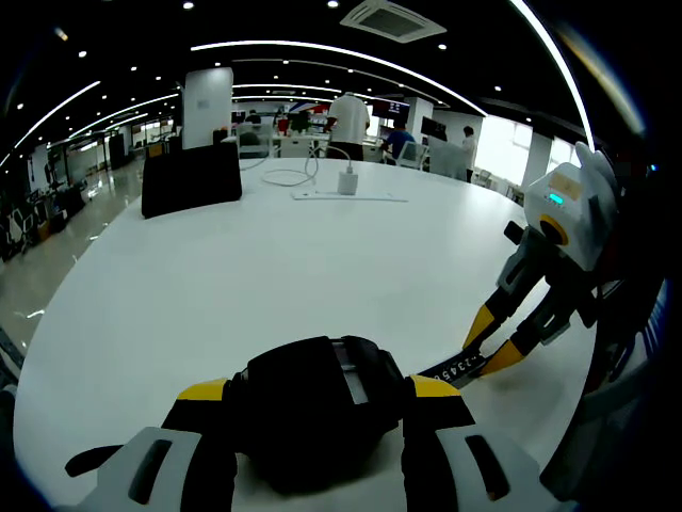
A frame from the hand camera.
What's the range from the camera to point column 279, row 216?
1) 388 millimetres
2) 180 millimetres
1) 388 millimetres
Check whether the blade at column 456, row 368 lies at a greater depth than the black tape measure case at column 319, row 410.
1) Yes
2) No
1) Yes
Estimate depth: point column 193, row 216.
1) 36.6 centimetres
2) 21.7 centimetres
1) 36.6 centimetres
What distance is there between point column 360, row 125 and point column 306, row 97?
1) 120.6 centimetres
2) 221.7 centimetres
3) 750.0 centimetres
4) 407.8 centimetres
4) 407.8 centimetres
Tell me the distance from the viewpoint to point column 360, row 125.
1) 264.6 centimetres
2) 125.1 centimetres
1) 264.6 centimetres
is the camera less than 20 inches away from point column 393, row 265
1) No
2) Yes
2) Yes
